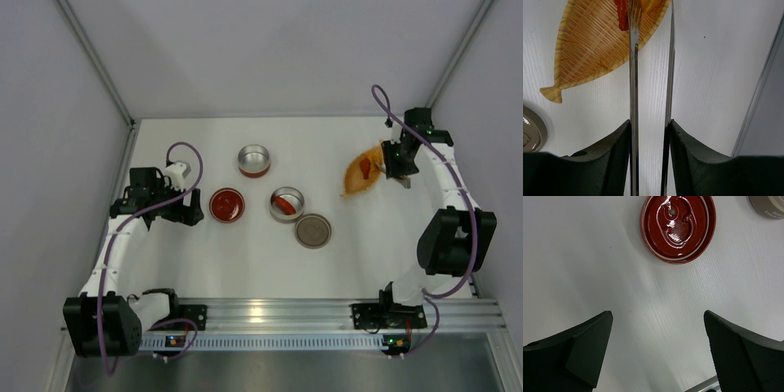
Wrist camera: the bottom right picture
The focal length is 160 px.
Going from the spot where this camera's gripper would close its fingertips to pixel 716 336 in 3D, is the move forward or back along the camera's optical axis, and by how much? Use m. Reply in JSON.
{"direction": "back", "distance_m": 0.032}

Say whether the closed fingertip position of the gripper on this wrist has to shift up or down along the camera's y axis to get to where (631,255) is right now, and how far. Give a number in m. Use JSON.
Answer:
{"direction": "up", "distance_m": 0.081}

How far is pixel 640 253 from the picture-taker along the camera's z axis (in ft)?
0.841

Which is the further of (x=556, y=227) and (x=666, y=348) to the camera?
(x=666, y=348)

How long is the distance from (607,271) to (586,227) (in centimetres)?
7.1

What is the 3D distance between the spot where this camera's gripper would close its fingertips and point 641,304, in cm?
12.3

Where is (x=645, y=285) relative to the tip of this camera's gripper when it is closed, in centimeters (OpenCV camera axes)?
(-1.8, -3.4, 11.6)

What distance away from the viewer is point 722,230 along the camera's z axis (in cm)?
27.2

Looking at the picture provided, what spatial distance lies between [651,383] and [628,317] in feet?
0.440

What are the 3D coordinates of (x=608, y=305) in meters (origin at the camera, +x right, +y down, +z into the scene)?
(-0.077, 0.019, 0.261)

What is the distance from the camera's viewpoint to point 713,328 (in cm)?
12.4

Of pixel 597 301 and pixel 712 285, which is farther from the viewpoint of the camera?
pixel 712 285

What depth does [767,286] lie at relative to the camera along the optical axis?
0.302 metres

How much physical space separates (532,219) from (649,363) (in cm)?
29.2

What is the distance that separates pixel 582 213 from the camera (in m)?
0.234

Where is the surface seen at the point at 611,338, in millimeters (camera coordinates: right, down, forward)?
(-75, 75, 270)

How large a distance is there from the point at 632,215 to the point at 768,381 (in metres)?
0.254

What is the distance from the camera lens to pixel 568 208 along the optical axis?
23.0cm

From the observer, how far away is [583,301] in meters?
0.253

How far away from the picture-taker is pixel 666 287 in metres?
0.272

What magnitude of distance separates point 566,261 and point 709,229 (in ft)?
0.743

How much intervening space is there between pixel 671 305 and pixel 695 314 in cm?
4.9

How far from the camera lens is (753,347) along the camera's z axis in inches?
2.79

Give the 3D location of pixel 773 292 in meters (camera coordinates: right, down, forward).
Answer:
(0.230, -0.003, 0.306)
